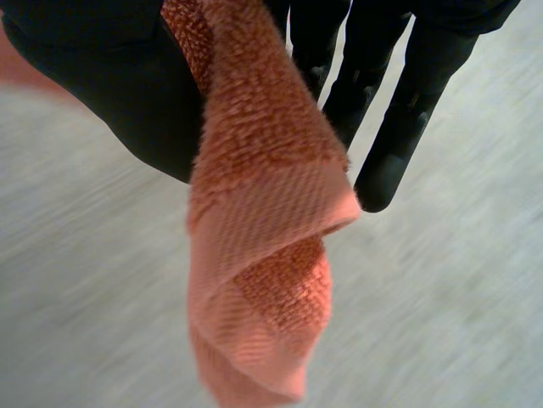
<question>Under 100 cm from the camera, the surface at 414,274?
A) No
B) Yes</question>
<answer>B) Yes</answer>
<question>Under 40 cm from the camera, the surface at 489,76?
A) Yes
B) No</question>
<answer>B) No</answer>
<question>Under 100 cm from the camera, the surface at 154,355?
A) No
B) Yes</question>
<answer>B) Yes</answer>
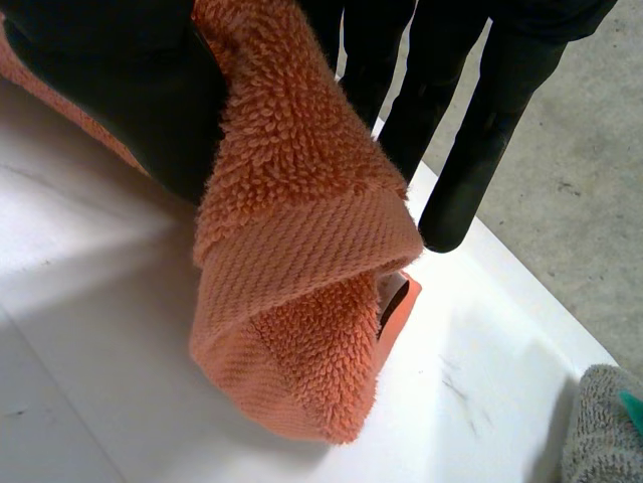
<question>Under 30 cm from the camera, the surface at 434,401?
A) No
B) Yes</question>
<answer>B) Yes</answer>
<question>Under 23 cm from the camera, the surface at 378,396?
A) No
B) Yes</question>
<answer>B) Yes</answer>
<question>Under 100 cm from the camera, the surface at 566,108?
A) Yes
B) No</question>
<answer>A) Yes</answer>
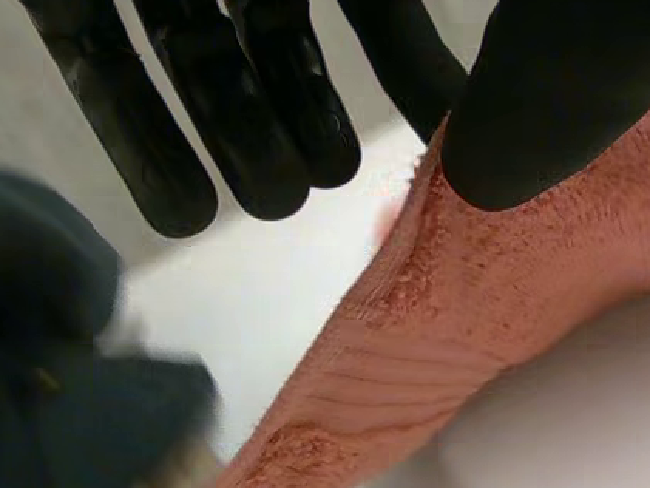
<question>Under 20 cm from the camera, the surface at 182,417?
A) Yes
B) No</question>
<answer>B) No</answer>
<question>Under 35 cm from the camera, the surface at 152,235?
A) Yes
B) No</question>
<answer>B) No</answer>
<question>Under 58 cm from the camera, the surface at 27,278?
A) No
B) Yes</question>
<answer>B) Yes</answer>
